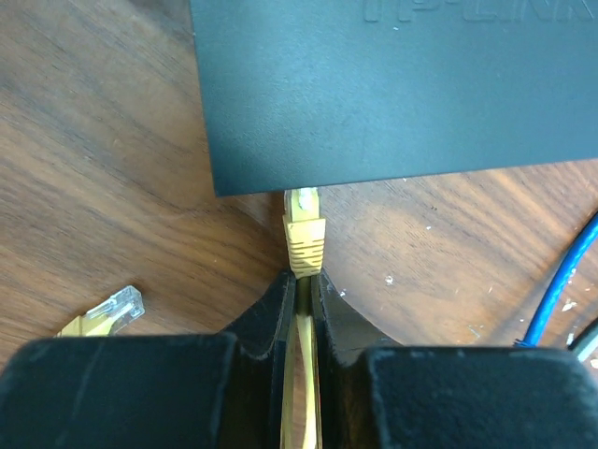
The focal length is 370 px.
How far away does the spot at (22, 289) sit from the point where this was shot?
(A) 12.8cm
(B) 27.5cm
A
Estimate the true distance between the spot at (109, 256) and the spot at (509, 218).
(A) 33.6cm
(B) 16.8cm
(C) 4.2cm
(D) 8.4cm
B
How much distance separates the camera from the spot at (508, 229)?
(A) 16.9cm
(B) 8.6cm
A
